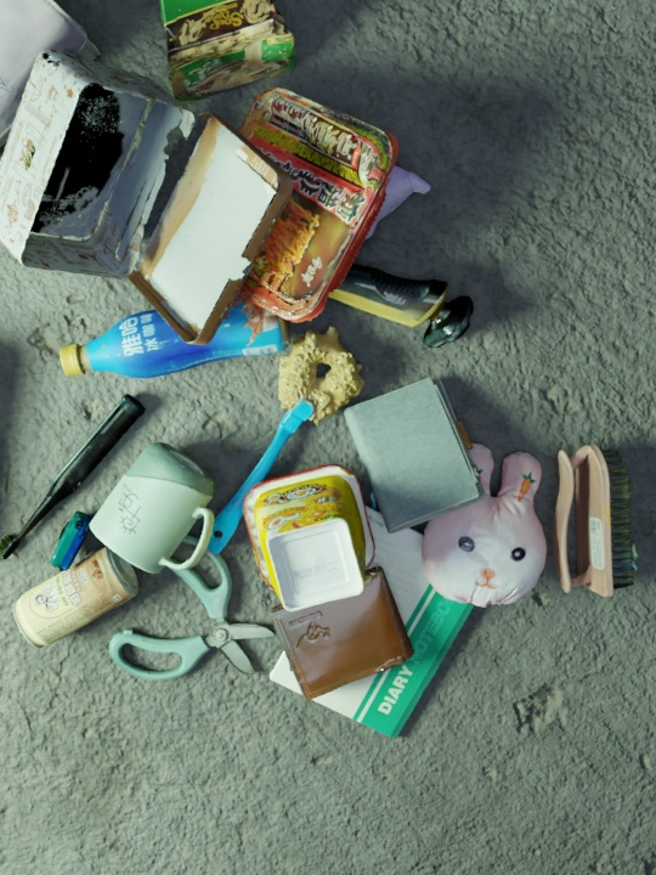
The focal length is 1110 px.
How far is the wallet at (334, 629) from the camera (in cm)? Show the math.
Opposite edges: (286, 656), (399, 611)
True span parallel to the image plane ≈ 12.1 cm
Span in the image = √((399 - 286)² + (656 - 611)²) = 122 px
Depth = focal length × true span / span in the image = 1110 × 12.1 / 122 = 110.1 cm
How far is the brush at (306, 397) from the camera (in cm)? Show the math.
Opposite edges: (360, 369), (209, 545)
True span parallel to the image plane ≈ 22.8 cm
Span in the image = √((360 - 209)² + (545 - 369)²) = 232 px
Depth = focal length × true span / span in the image = 1110 × 22.8 / 232 = 109.1 cm
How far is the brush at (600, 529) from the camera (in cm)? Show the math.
Opposite edges: (591, 444), (600, 596)
True span parallel to the image plane ≈ 14.9 cm
Span in the image = √((600 - 591)² + (596 - 444)²) = 152 px
Depth = focal length × true span / span in the image = 1110 × 14.9 / 152 = 108.8 cm
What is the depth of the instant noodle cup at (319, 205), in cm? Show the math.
Opposite edges: (292, 91), (292, 323)
True span parallel to the image plane ≈ 21.2 cm
Span in the image = 323 - 91 = 232 px
Depth = focal length × true span / span in the image = 1110 × 21.2 / 232 = 101.4 cm
